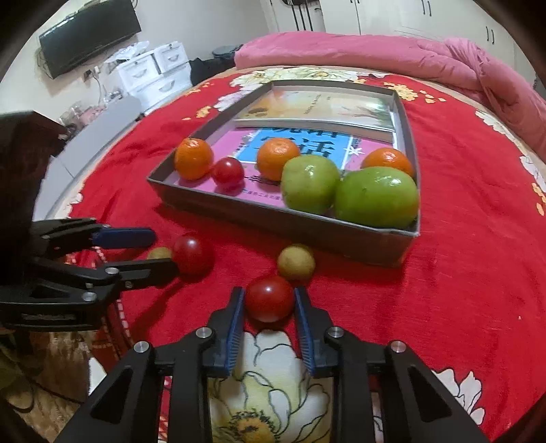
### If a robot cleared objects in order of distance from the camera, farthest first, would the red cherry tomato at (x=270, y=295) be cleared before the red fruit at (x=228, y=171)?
no

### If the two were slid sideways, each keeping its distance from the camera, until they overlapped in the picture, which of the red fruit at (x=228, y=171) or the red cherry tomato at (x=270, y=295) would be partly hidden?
the red fruit

